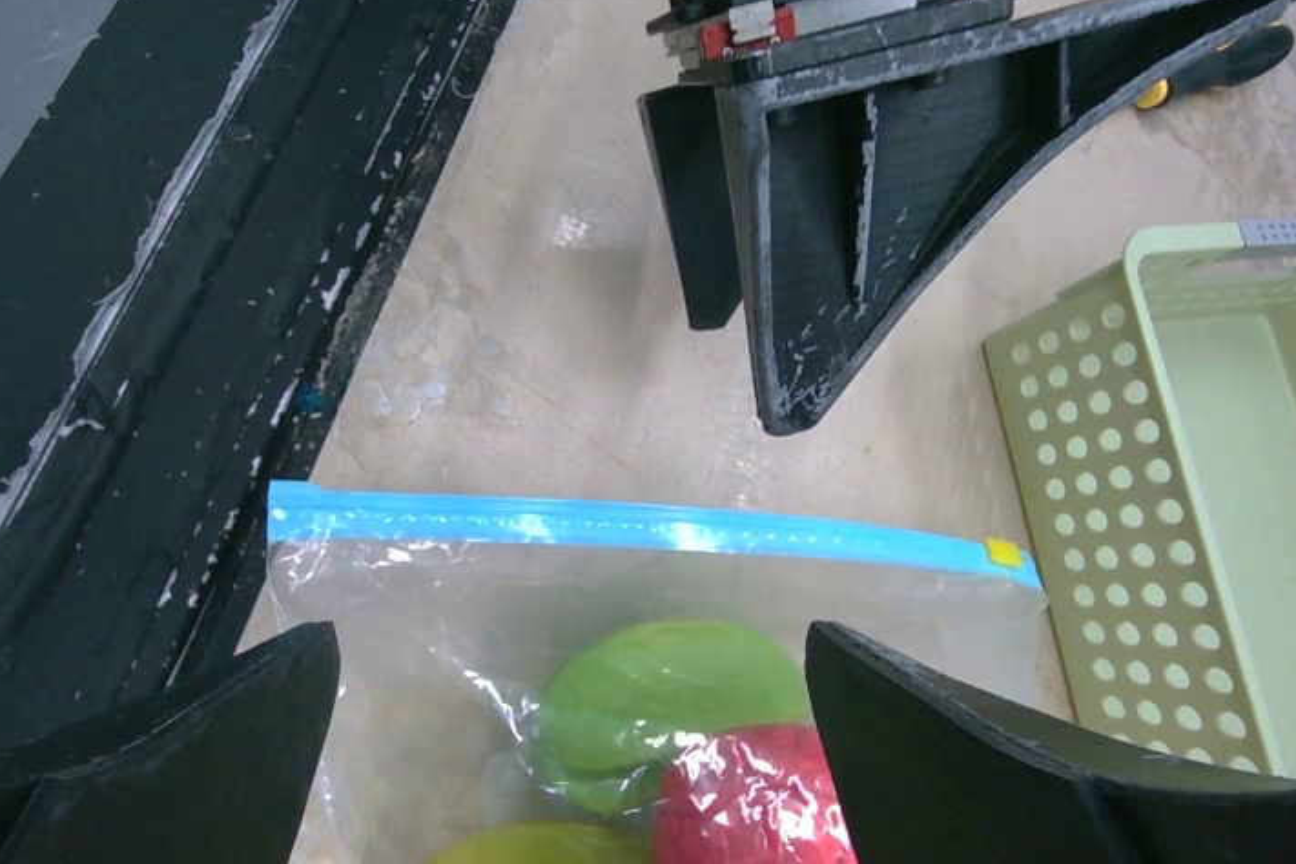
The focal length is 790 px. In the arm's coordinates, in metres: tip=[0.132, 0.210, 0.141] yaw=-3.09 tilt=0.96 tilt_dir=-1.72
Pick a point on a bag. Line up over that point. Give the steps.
Bag: pixel (571, 719)
Where the gripper would land: (464, 615)
Gap right in the picture ≈ 0.027 m
Gap up in the picture ≈ -0.029 m
Picture right, in the arm's axes = (cos(yaw), sin(yaw)) = (cos(-3.09), sin(-3.09)) = (-0.999, -0.052)
Picture up, in the arm's axes = (-sin(yaw), cos(yaw)) = (0.052, -0.999)
Move = gap right × picture right + gap up × picture up = 0.027 × (-0.999, -0.052) + (-0.029) × (0.052, -0.999) = (-0.028, 0.028) m
Goal = tip + move = (0.132, 0.210) + (-0.028, 0.028) = (0.104, 0.238) m
Distance to move = √((-0.028)² + 0.028²) = 0.040 m
Lined up before the move (within 0.02 m)? 0.040 ≥ 0.02, so no
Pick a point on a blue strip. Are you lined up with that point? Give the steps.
Blue strip: pixel (314, 516)
Where the gripper would land: (464, 615)
Gap right in the picture ≈ -0.049 m
Gap up in the picture ≈ 0.028 m
Picture right, in the arm's axes = (cos(yaw), sin(yaw)) = (cos(-3.09), sin(-3.09)) = (-0.999, -0.052)
Picture up, in the arm's axes = (-sin(yaw), cos(yaw)) = (0.052, -0.999)
Move = gap right × picture right + gap up × picture up = -0.049 × (-0.999, -0.052) + 0.028 × (0.052, -0.999) = (0.050, -0.025) m
Goal = tip + move = (0.132, 0.210) + (0.050, -0.025) = (0.182, 0.185) m
Distance to move = √(0.050² + (-0.025)²) = 0.056 m
Lined up (within 0.02 m)? 0.056 ≥ 0.02, so no
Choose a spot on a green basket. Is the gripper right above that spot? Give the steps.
Green basket: pixel (1209, 372)
Where the gripper would land: (464, 615)
Gap right in the picture ≈ 0.372 m
Gap up in the picture ≈ 0.114 m
Picture right, in the arm's axes = (cos(yaw), sin(yaw)) = (cos(-3.09), sin(-3.09)) = (-0.999, -0.052)
Picture up, in the arm's axes = (-sin(yaw), cos(yaw)) = (0.052, -0.999)
Move = gap right × picture right + gap up × picture up = 0.372 × (-0.999, -0.052) + 0.114 × (0.052, -0.999) = (-0.366, -0.133) m
Goal = tip + move = (0.132, 0.210) + (-0.366, -0.133) = (-0.234, 0.077) m
Distance to move = √((-0.366)² + (-0.133)²) = 0.389 m
Lined up (within 0.02 m)? 0.389 ≥ 0.02, so no
